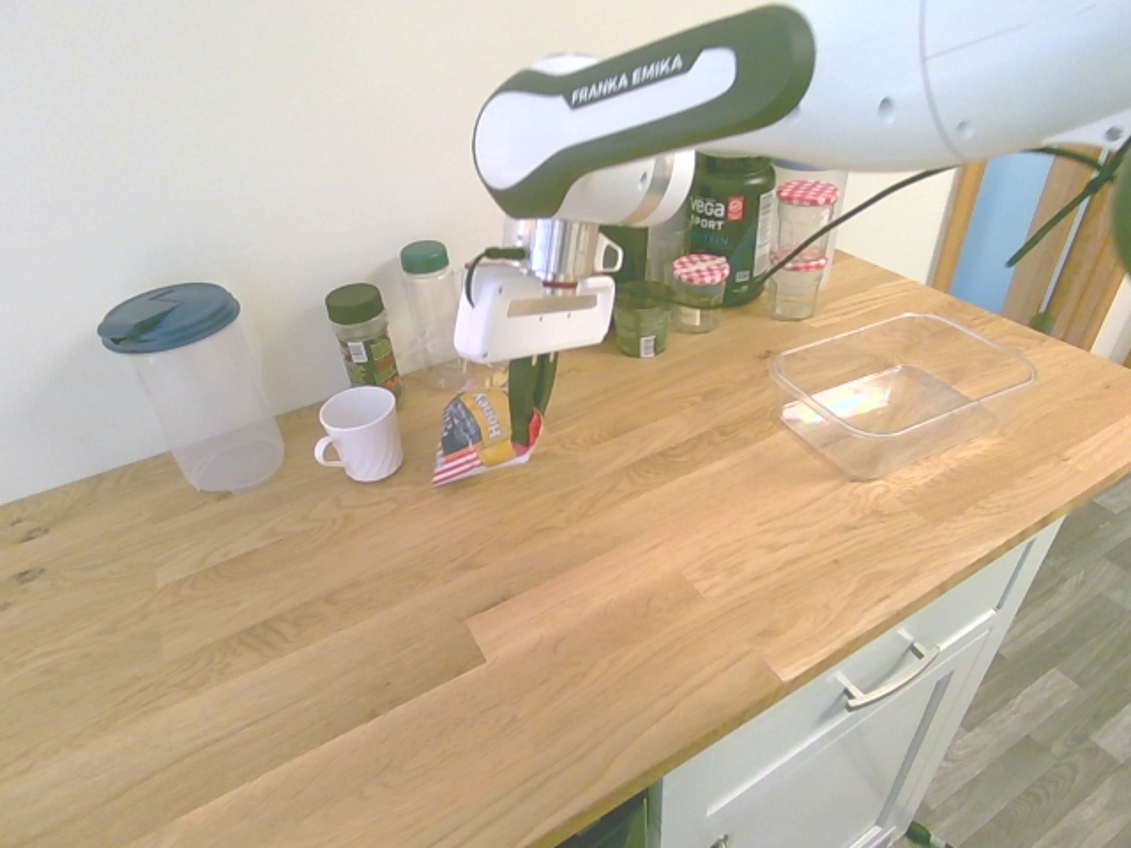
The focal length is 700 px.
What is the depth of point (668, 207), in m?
0.557
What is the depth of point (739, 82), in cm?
37.6
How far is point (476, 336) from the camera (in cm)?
59.9
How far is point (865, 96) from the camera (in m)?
0.361
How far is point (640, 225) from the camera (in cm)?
55.8
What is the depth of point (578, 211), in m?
0.508
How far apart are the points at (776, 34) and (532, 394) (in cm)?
39.3
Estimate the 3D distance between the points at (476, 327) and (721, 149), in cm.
26.7
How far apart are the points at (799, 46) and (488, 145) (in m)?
0.219
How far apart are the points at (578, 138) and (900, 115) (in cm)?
18.9
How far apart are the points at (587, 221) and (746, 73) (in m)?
0.176
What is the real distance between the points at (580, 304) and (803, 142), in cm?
33.9
